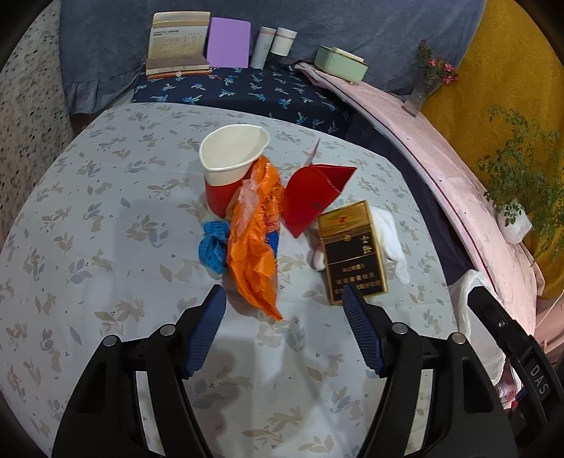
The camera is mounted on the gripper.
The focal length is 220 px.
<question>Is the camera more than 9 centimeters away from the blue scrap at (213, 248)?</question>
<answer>Yes.</answer>
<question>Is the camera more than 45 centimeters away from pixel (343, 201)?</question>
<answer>No.</answer>
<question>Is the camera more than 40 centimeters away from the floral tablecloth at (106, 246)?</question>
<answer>No.</answer>
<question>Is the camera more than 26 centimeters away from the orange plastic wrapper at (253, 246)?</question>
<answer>No.</answer>
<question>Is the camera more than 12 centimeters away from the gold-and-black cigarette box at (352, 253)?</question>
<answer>Yes.</answer>
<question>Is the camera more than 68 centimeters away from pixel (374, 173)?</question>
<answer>No.</answer>
